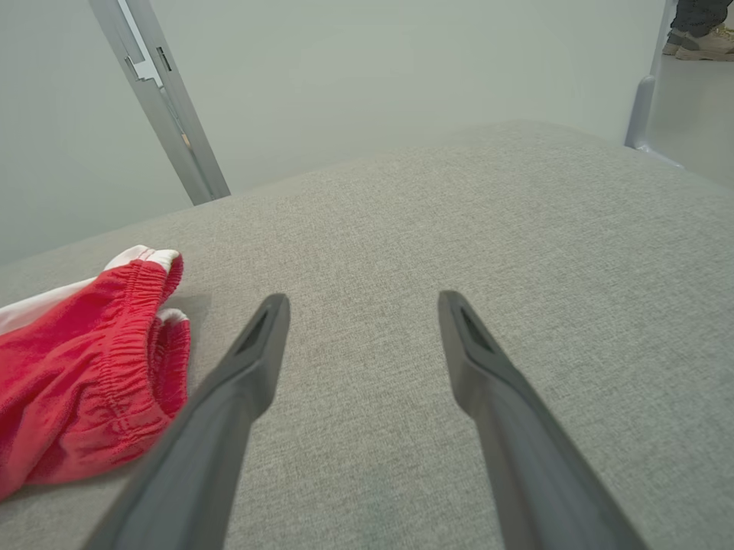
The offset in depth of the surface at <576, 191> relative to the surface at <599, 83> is -52.5 cm.
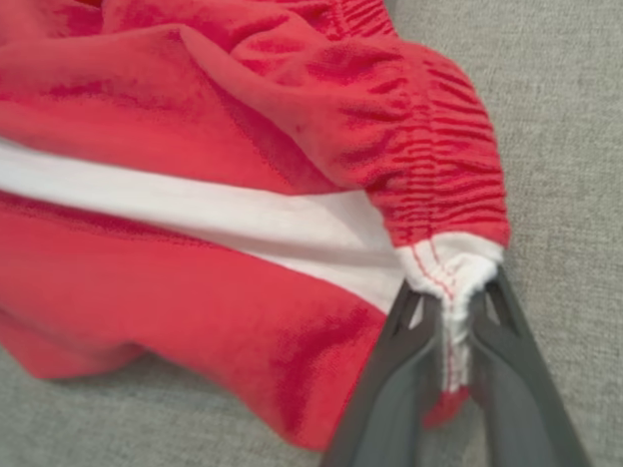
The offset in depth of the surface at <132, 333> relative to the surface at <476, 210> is 3.1 cm.
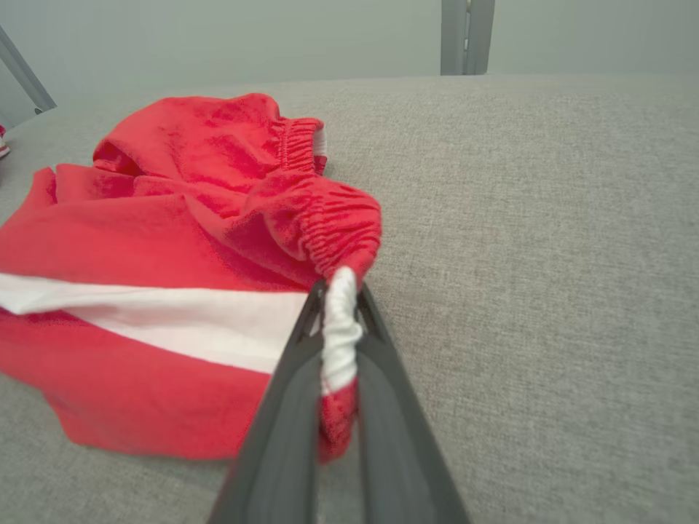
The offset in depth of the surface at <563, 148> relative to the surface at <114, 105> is -19.0 cm.
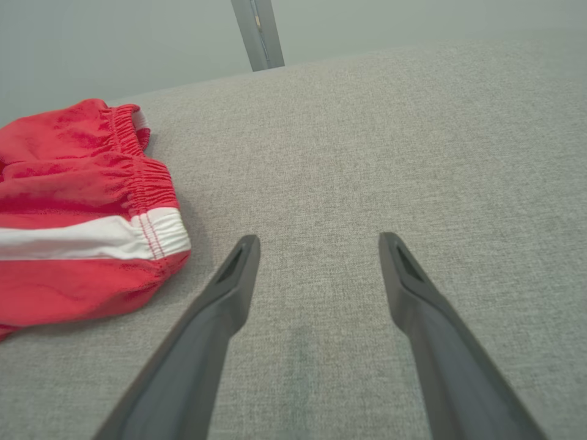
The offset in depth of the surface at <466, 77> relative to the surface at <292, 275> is 9.9 cm.
